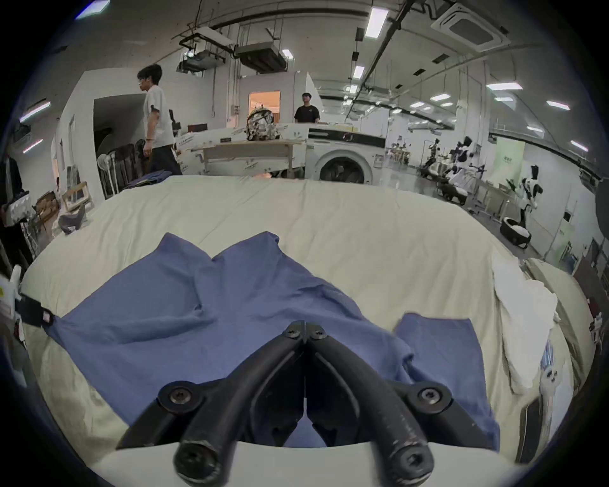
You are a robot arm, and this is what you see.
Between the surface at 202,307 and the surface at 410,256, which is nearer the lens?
The surface at 202,307

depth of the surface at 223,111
171.1 inches

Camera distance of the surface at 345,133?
43.1 inches

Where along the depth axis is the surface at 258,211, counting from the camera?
19.1 inches

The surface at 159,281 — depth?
9.7 inches

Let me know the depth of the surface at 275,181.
30.1 inches

